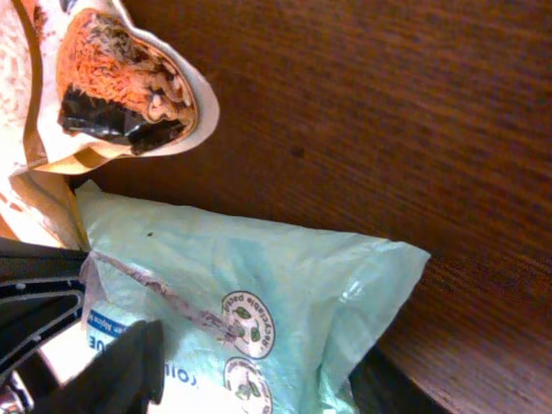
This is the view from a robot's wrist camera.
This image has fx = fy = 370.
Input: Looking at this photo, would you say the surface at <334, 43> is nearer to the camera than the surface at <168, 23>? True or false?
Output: True
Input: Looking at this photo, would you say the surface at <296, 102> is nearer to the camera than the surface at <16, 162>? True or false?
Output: True
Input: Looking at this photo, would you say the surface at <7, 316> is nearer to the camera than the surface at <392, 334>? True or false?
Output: False
